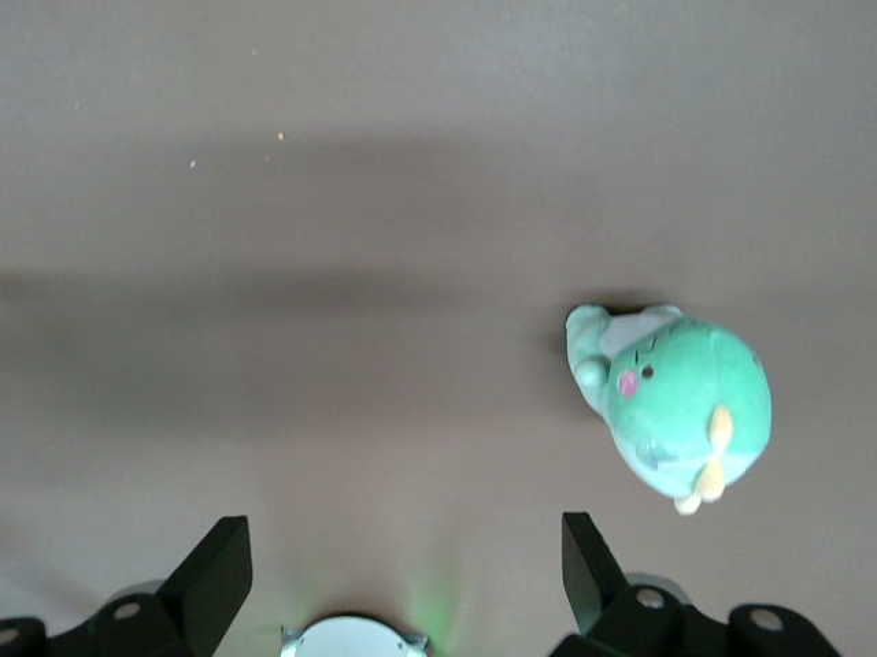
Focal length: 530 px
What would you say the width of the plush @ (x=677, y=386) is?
around 10.1 cm
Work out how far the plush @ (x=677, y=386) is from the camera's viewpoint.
around 32.7 cm
